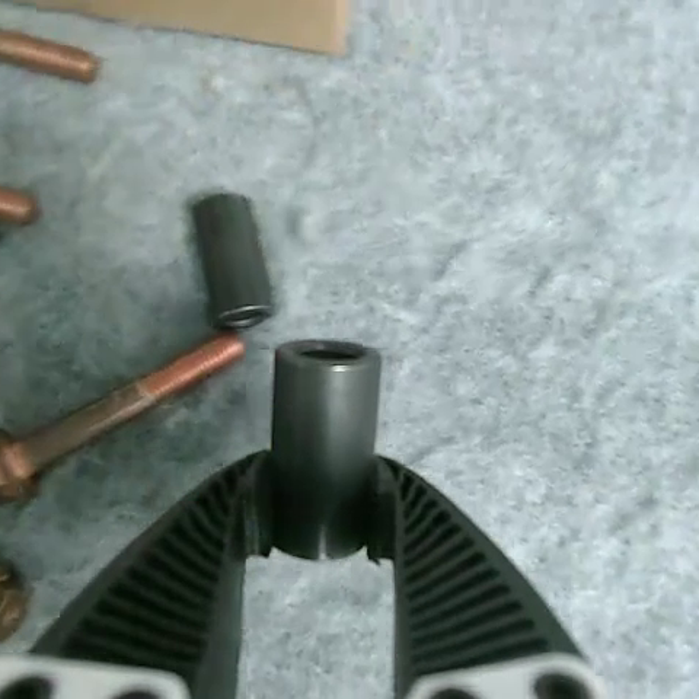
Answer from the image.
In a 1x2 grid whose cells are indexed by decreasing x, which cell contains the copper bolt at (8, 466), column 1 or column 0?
Column 1

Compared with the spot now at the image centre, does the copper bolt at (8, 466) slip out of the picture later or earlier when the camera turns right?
Earlier

